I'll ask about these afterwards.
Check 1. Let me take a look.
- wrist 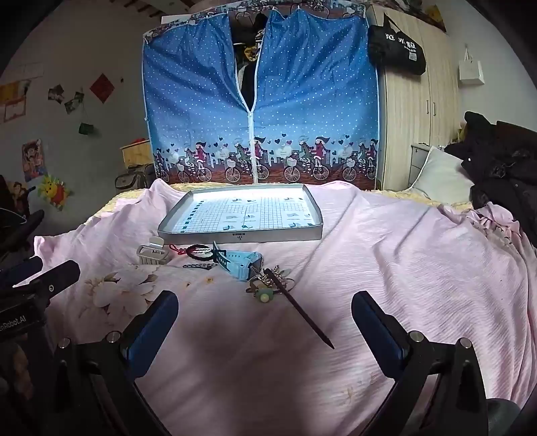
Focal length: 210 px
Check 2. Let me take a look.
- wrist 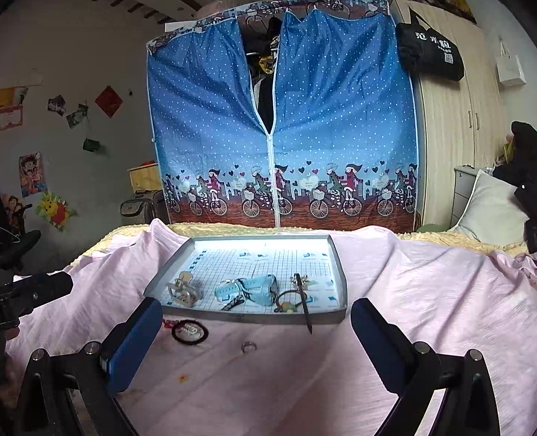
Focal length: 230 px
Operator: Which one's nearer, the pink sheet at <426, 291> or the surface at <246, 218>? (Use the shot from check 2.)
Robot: The pink sheet at <426, 291>
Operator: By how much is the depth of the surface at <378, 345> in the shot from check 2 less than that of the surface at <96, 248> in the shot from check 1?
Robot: 0.266 meters
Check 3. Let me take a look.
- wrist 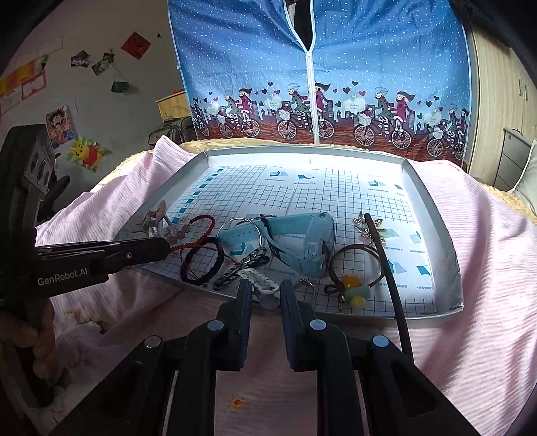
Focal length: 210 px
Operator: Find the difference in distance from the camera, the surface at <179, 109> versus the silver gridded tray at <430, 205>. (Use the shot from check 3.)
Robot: Around 1.037 meters
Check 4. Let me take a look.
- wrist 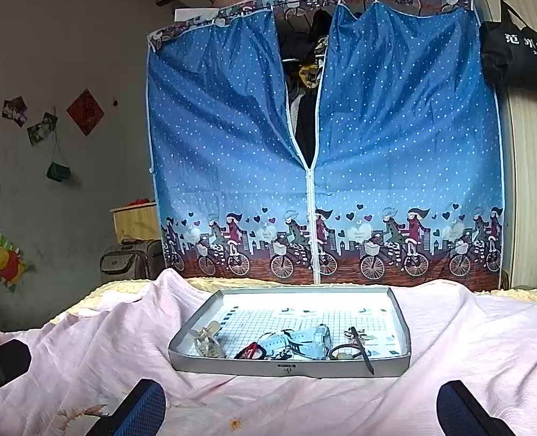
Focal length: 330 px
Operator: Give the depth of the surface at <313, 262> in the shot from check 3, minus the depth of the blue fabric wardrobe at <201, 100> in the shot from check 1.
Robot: -0.878 meters
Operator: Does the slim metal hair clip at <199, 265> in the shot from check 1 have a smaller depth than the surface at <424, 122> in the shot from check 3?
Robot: Yep
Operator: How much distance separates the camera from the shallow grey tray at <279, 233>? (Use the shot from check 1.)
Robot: Around 0.388 meters
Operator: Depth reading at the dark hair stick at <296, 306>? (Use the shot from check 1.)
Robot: Around 0.241 meters
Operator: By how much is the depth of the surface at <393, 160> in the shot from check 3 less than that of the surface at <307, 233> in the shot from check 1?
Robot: 0.136 meters
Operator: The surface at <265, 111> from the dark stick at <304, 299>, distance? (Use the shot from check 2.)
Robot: Around 1.009 meters
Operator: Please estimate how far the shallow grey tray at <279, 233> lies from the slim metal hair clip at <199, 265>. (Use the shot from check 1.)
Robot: Around 0.159 meters
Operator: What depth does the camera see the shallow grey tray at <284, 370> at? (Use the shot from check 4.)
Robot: Around 0.383 meters
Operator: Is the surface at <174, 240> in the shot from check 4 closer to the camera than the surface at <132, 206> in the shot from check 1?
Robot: Nope
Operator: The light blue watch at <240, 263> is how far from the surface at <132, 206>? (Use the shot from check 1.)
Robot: Around 0.466 meters
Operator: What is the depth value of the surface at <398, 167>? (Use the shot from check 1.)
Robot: Around 1.104 meters
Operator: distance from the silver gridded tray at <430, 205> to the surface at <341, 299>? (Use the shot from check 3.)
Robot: Around 0.152 meters
